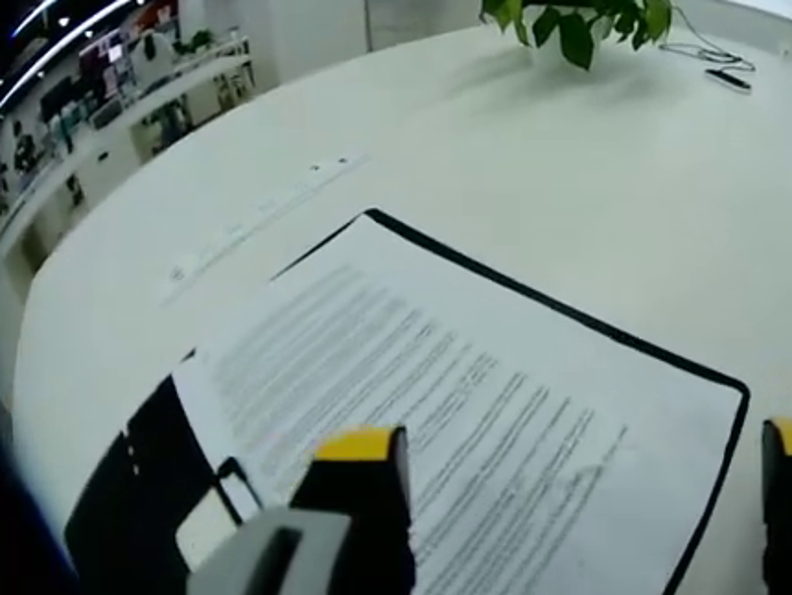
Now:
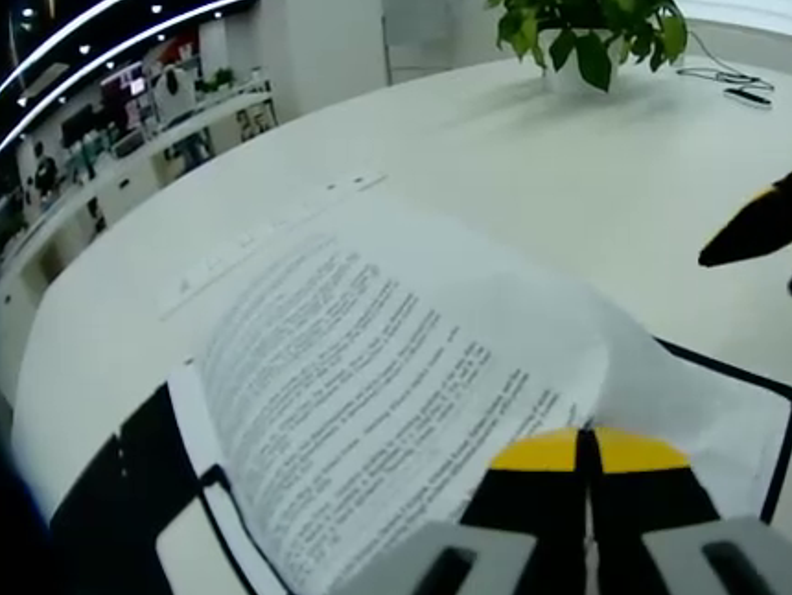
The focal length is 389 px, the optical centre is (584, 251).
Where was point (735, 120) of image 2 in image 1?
[715, 104]
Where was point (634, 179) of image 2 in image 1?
[611, 168]
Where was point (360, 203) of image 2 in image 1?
[345, 187]
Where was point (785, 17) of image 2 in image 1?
out of view
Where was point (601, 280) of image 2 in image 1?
[576, 274]
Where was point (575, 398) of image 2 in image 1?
[552, 389]
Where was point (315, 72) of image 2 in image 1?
[295, 35]
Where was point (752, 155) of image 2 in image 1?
[728, 145]
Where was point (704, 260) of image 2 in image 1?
moved
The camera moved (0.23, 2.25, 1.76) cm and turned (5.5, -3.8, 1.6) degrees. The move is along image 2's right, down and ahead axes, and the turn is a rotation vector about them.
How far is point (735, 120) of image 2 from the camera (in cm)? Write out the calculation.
In image 1: (715, 104)
Lens distortion: too large to triangulate
Depth ≈ 58.5 cm
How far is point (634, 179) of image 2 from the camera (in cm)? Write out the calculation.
In image 1: (611, 168)
Lens distortion: small
With the camera's turn undone = (611, 168) rotated by (-5.5, 3.8, -1.6) degrees = (635, 205)
Shift in y = 205 − 179 = 26 px
Pixels from centre = 205 − 251 = -46 px
Depth = (focal length × move down − pixels from centre × move ahead) / shift = (389 × 2.25 − (-46) × 1.76) / 26 = (875.25 − (-80.96)) / 26 = 956.21 / 26 = 36.8 cm
